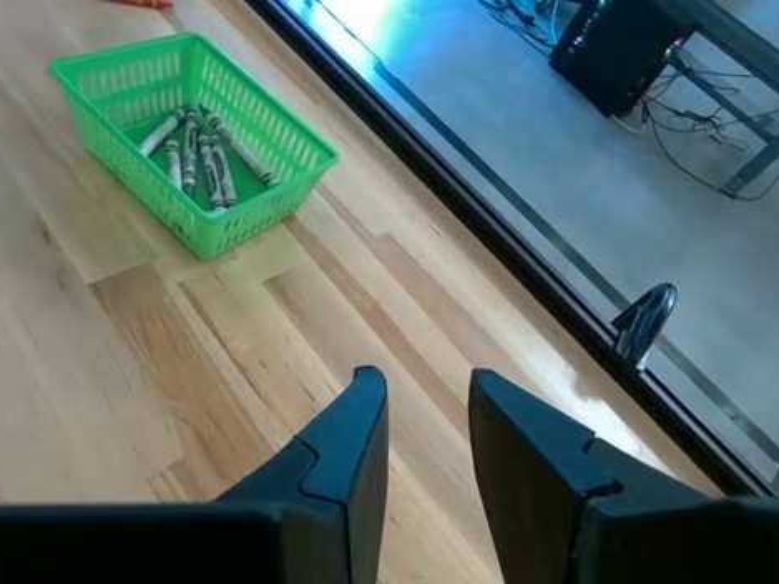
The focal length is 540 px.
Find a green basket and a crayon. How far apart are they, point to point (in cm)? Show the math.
Green basket: pixel (133, 82), depth ~ 36.7 cm
Crayon: pixel (166, 126), depth ~ 39.0 cm
Difference across the image ~ 2.7 cm
Depth difference = 39.0 - 36.7 = 2.3 cm
Total distance = sqrt(difference across the image**2 + depth difference**2) = sqrt(2.7**2 + 2.3**2) = 3.5 cm
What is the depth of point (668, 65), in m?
2.645
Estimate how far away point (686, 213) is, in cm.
240.1
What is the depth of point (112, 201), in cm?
34.8
